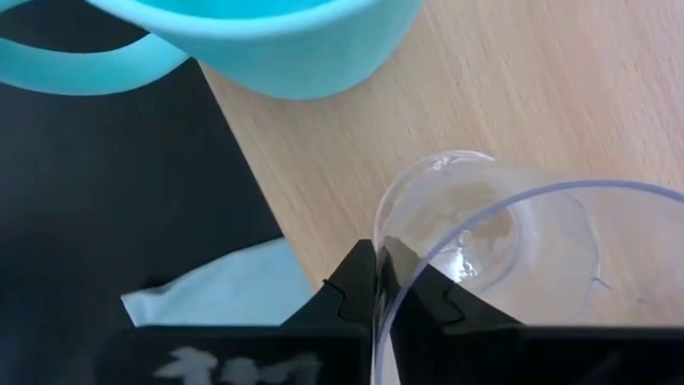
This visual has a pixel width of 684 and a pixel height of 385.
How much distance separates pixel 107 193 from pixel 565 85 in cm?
33.9

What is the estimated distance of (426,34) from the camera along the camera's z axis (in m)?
0.134

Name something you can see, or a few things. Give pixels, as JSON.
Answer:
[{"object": "clear glass cup", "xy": [502, 235]}]

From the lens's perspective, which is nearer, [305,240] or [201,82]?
[305,240]

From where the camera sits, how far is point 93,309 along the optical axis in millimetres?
310

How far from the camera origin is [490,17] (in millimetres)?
135

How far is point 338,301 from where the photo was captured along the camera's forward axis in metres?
0.066

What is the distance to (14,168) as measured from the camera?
0.966 ft

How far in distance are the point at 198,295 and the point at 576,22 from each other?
31.7 centimetres

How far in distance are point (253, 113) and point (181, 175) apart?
196 millimetres

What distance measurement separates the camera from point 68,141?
0.959 feet

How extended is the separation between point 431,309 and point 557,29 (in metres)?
0.132

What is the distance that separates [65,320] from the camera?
1.018 ft

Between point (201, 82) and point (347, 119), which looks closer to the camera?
point (347, 119)

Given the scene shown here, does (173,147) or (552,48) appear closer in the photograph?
(552,48)

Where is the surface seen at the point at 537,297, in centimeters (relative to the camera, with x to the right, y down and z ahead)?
(8.2, 4.5, 14.7)

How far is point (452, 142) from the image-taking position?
0.462 ft

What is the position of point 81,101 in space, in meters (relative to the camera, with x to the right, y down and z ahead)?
(-0.222, -0.077, 0.288)
